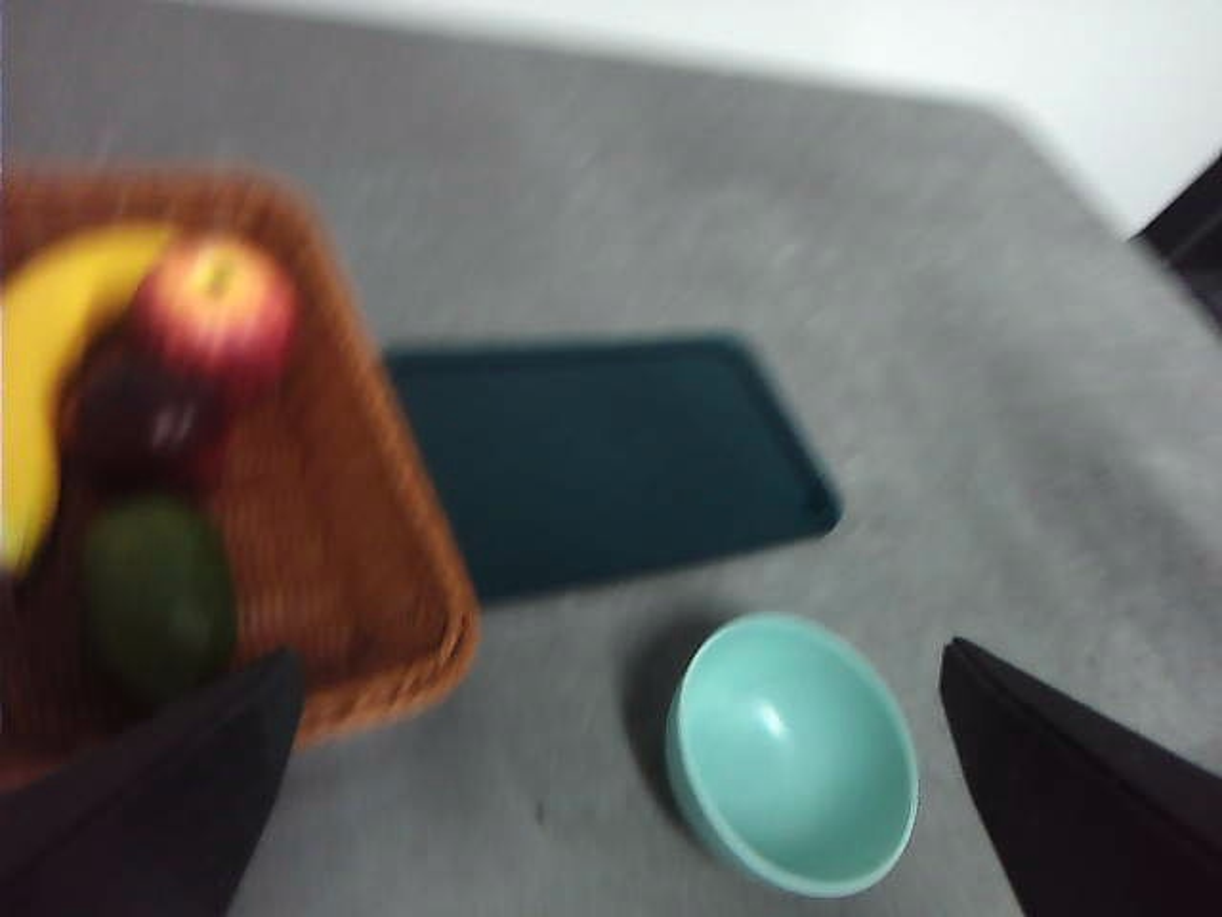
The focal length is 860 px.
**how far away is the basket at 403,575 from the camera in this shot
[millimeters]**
Approx. 367 millimeters

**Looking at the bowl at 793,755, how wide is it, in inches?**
Approx. 4.8 inches

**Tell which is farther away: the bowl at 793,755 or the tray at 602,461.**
The tray

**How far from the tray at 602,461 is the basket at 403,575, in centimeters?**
Approx. 16.0 centimeters

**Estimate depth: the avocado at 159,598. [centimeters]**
Approx. 30.8 centimeters

